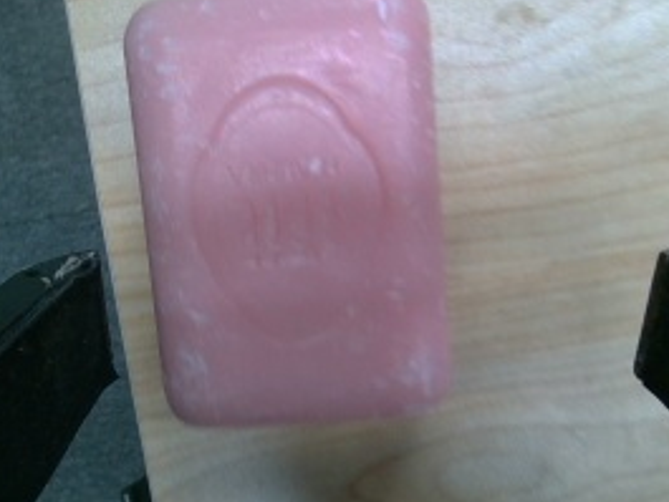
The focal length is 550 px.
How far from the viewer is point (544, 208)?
0.121 metres

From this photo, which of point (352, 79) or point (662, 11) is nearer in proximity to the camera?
point (352, 79)

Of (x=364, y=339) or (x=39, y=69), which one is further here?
(x=39, y=69)

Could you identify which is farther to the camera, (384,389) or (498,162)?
(498,162)

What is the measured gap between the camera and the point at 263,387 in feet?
0.311

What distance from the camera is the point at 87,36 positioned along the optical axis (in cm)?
11.9

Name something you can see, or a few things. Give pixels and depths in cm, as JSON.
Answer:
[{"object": "pink soap bar", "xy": [286, 200], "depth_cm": 9.2}]

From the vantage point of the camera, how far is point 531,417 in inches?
4.89

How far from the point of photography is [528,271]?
12.2 cm

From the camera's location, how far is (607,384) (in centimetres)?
12.4

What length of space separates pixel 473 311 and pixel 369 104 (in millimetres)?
56

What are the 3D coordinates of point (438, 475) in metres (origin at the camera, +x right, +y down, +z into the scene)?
(0.024, 0.052, 0.125)

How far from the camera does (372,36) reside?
90 mm

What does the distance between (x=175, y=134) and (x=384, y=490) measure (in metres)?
0.091

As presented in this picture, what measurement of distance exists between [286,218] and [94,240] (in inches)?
30.78

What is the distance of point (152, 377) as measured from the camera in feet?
0.412

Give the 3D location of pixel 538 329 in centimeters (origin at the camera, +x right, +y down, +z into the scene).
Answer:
(4.5, 1.8, 12.3)

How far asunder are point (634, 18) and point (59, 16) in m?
0.843
